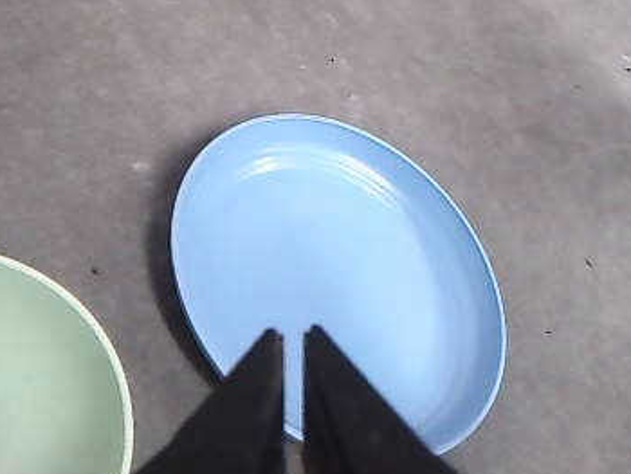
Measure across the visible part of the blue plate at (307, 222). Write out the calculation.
Physical size ~ 19.9 cm
Edge pixels: (197, 159), (483, 415)
Size in pixels = sqrt((483 - 197)**2 + (415 - 159)**2) = 384 px
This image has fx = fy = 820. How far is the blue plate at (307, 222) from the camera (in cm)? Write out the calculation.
Depth = focal length * physical size / size in pixels = 820 * 19.9 / 384 = 42.5 cm
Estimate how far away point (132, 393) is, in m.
0.369
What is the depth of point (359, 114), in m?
0.549
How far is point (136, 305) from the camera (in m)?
0.393
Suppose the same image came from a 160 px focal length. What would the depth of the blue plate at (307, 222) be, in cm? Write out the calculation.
Depth = focal length * physical size / size in pixels = 160 * 19.9 / 384 = 8.3 cm
